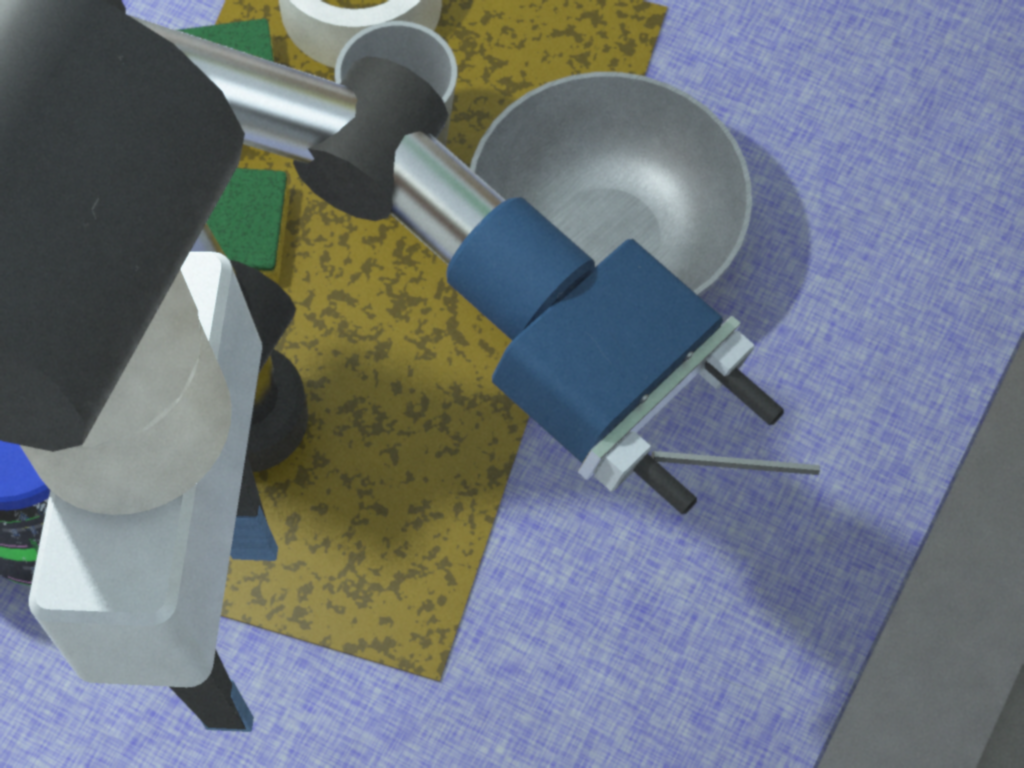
> Of the two, the spot at pixel (x=193, y=40) and the bowl near (x=625, y=170), which is closest to the camera?
(A) the spot at pixel (x=193, y=40) (B) the bowl near (x=625, y=170)
A
> Give the depth of the spot at pixel (x=141, y=709) relative to the camera.
(A) 433 cm (B) 229 cm (C) 818 cm (D) 122 cm
D
> The spot at pixel (x=723, y=129) or the spot at pixel (x=248, y=505): which one is farther away from the camera?
(A) the spot at pixel (x=723, y=129) (B) the spot at pixel (x=248, y=505)
A
> Looking at this photo, what's the depth of the spot at pixel (x=537, y=505)?
(A) 127 cm (B) 70 cm
A
> How far is the spot at pixel (x=166, y=53) from where the picture was taken?
(A) 92 cm (B) 58 cm (C) 37 cm
B
> 300 cm — is the spot at pixel (x=255, y=265) closer than that to the camera?
(A) No (B) Yes
B
